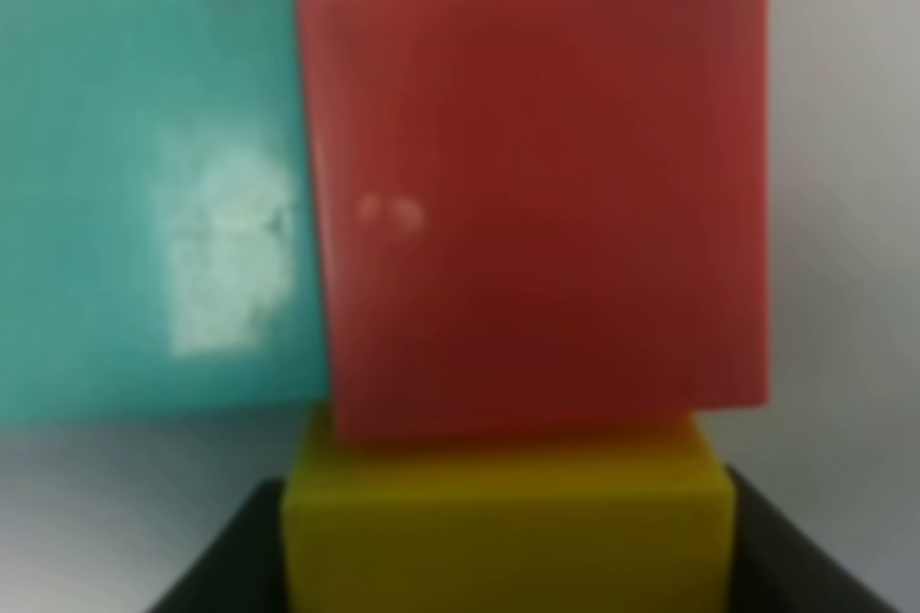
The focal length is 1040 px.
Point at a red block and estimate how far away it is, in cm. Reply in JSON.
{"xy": [536, 189], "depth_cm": 9.1}
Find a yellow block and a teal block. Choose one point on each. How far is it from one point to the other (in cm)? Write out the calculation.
Yellow block: at (501, 544), depth ≈ 9.8 cm
Teal block: at (104, 180), depth ≈ 9.5 cm
Offset in the image plane ≈ 4.9 cm
Depth offset = 9.8 − 9.5 = 0.3 cm
Total distance = √(offset in the image plane² + depth offset²) = √(4.9² + 0.3²) = 4.9 cm
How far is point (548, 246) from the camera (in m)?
0.092
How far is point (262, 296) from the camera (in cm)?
9.6
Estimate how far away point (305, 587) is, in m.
0.097
